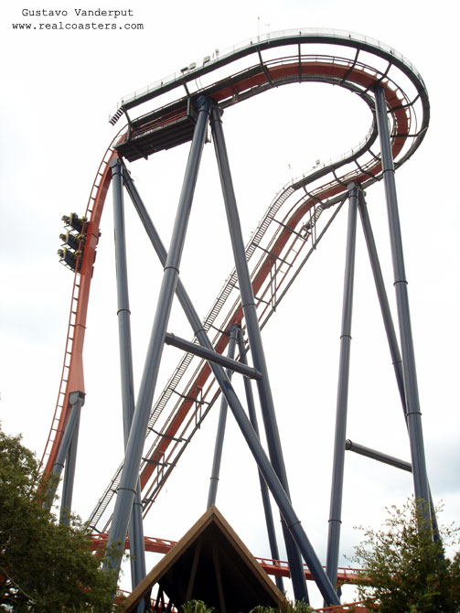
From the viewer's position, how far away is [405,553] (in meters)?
11.4

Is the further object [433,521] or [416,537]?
[433,521]

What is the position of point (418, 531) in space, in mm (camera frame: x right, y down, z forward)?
(2925, 3485, 11914)

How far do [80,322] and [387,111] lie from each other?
10.9 metres

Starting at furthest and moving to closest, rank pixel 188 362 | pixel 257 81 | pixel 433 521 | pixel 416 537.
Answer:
1. pixel 188 362
2. pixel 257 81
3. pixel 433 521
4. pixel 416 537

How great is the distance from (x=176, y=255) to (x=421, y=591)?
26.5ft

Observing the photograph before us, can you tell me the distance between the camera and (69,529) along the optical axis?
1261 cm

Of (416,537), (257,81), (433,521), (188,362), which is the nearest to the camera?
(416,537)

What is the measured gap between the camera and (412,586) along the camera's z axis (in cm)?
1091

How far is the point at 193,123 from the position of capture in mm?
18641

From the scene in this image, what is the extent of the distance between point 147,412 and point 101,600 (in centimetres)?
333

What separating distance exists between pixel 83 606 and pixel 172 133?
11575 mm

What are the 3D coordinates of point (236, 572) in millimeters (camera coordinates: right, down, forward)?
(118, 4914, 14195)

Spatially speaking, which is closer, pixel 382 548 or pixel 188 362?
pixel 382 548

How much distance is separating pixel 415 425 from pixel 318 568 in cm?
330

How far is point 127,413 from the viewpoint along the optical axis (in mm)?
16812

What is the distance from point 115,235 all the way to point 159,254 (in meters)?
1.18

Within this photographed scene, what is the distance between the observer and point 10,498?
38.9 feet

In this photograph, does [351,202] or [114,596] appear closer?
[114,596]

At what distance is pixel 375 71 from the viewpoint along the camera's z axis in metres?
18.1

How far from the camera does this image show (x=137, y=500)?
16.3 meters

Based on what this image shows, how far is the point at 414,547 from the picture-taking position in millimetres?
11523

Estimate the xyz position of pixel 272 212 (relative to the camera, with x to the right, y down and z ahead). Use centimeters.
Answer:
(132, -288, 2356)
